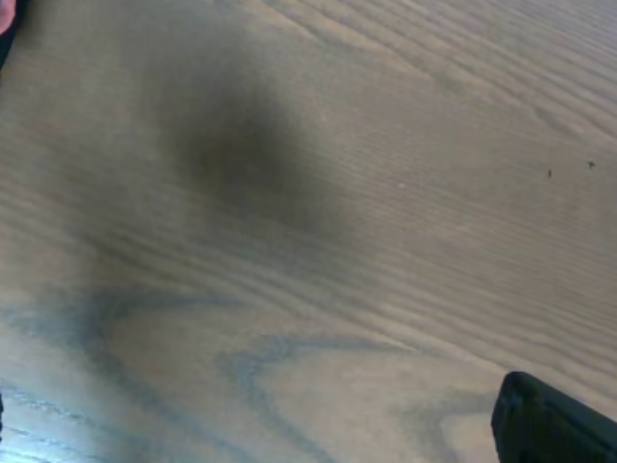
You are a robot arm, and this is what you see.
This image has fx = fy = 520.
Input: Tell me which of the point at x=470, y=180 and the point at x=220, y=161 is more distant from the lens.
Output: point at x=470, y=180
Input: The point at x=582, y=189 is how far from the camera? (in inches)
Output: 15.3
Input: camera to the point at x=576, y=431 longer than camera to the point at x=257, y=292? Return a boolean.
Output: false
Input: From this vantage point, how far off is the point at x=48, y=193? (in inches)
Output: 10.4
